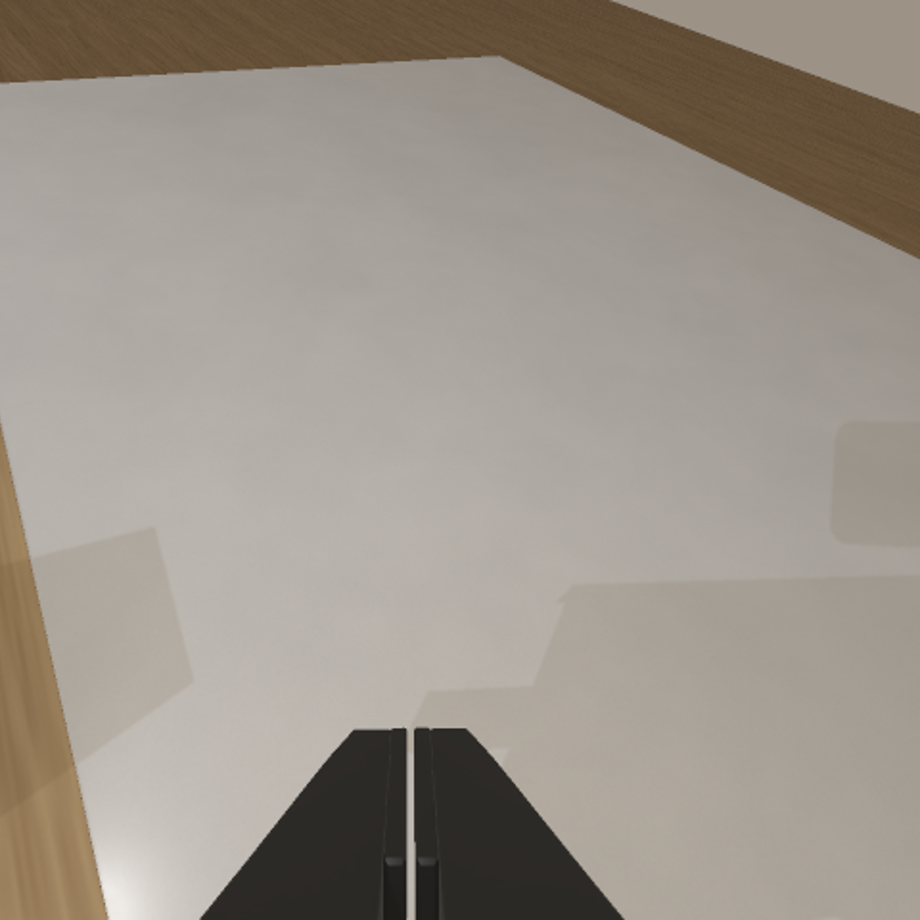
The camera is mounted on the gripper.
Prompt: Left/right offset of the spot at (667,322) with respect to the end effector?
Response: right by 12.3 centimeters

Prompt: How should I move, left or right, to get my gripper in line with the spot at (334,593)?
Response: left

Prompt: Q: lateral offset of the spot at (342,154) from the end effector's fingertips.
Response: left by 4.1 centimeters

